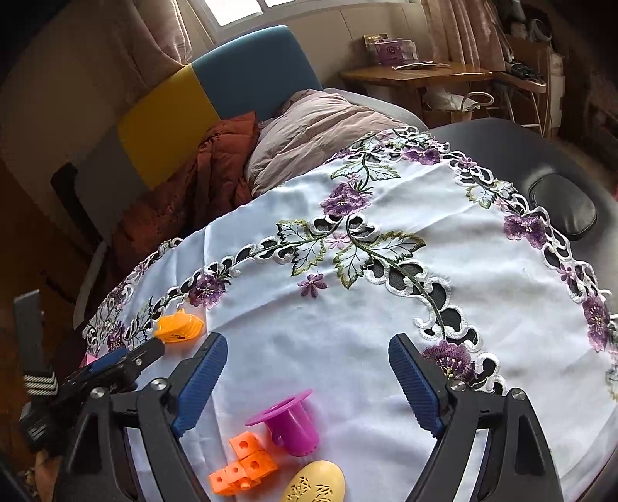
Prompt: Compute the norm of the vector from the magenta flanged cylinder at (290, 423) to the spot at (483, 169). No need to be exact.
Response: Approximately 15 inches.

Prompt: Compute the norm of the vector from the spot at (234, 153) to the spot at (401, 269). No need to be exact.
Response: Approximately 20 inches.

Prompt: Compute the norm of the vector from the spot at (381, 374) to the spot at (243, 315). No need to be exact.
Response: Approximately 6 inches.

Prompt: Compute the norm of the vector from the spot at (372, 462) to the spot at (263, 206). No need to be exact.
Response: Approximately 14 inches.

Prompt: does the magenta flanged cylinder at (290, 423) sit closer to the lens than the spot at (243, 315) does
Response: Yes

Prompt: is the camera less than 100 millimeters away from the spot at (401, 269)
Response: No

